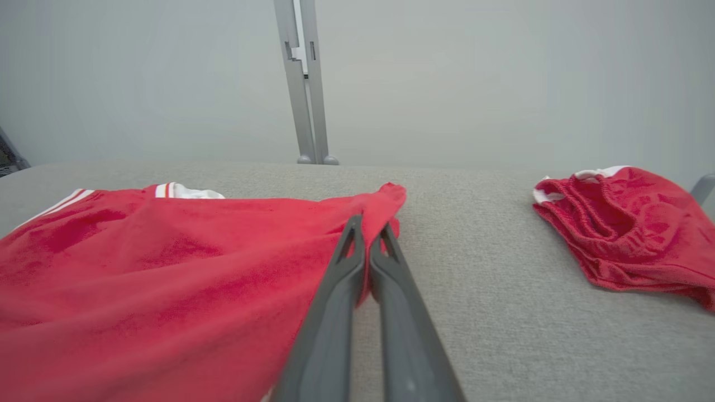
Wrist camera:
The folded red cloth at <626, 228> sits 0.209 m from the camera.
